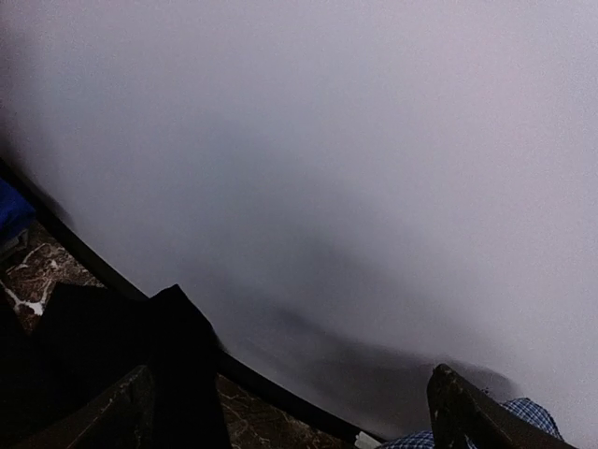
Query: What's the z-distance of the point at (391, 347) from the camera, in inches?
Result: 10.5 inches
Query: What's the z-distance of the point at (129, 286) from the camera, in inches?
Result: 14.5 inches
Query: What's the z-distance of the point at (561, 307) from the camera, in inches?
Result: 7.5 inches
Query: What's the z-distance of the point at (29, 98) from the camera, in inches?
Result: 12.3 inches
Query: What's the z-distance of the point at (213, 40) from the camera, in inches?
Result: 8.0 inches
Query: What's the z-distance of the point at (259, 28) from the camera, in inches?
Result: 7.4 inches
